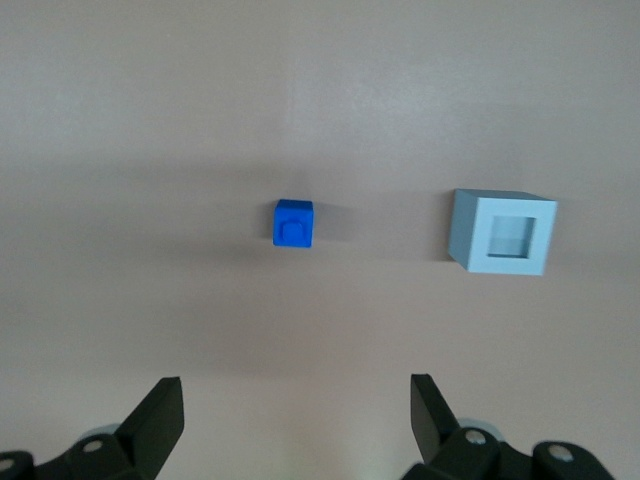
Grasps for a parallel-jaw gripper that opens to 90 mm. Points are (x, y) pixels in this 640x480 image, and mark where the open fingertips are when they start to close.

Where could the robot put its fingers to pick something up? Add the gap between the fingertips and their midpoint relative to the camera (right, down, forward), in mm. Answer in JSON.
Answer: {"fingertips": [[267, 222], [321, 226]], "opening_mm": 67, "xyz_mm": [-36, -20, 475]}

